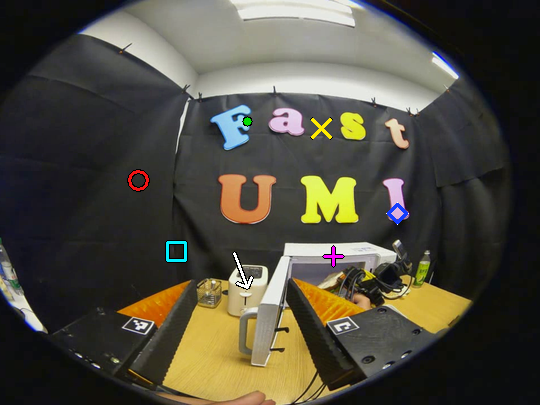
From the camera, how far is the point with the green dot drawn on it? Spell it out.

One hundred one centimetres

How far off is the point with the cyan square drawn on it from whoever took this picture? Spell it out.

Eighty-seven centimetres

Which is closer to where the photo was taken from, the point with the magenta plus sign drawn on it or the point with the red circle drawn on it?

The point with the magenta plus sign drawn on it

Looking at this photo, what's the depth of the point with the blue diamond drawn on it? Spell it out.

Eighty-nine centimetres

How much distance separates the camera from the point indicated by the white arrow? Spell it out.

Forty-six centimetres

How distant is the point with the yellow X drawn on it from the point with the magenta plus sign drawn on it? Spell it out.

Eighty-seven centimetres

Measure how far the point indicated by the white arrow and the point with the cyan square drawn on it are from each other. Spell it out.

Sixty-one centimetres

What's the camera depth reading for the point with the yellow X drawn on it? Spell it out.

One hundred one centimetres

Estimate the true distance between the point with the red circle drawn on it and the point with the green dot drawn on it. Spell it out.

Seventy-four centimetres

